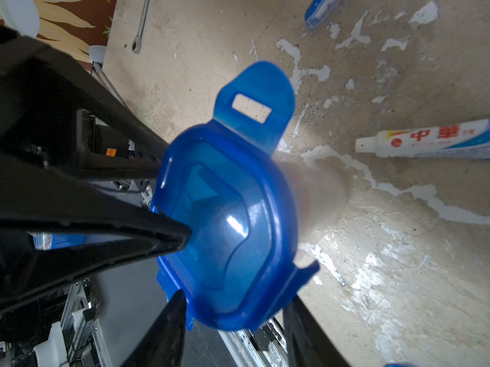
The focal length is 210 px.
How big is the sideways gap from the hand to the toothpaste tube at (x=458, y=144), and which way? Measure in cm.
right by 14.5
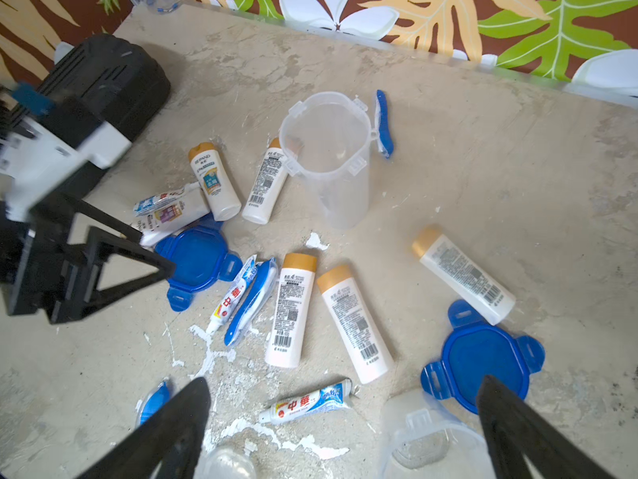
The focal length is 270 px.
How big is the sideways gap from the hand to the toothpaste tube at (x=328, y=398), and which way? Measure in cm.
left by 1.5
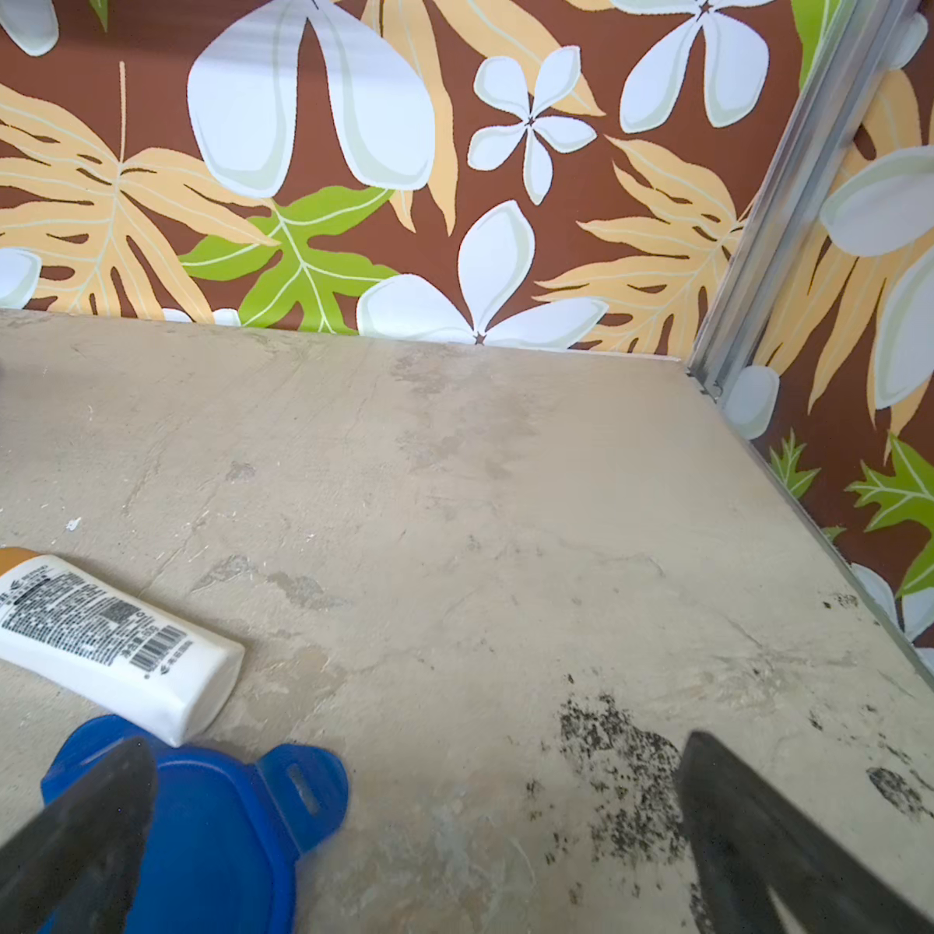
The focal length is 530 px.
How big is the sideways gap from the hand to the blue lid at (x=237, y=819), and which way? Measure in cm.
left by 5.7
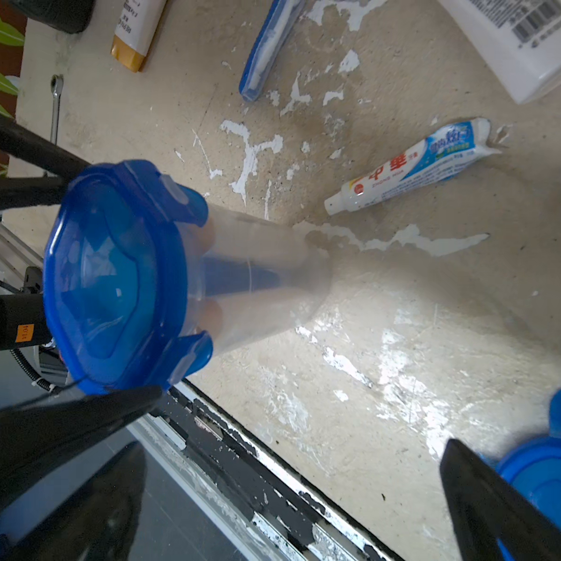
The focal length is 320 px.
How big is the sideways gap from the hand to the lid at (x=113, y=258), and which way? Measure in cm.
left by 6.5
